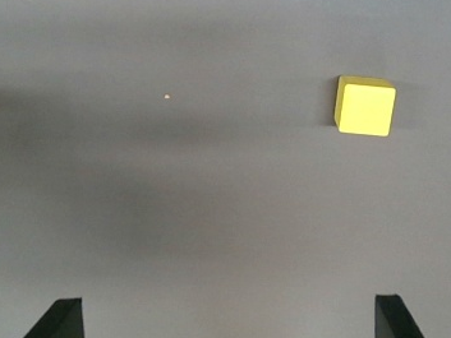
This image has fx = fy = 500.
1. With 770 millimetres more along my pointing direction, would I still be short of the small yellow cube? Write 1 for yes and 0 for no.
0
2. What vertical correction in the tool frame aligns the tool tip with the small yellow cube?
49 millimetres up relative to the gripper axis.
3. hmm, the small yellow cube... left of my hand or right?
Right, that's it.
